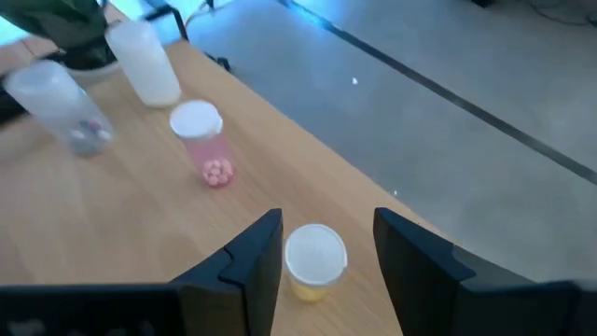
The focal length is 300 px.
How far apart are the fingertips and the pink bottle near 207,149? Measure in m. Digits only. 0.101
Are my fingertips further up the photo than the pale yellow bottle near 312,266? yes
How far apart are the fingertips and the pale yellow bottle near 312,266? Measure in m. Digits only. 0.027
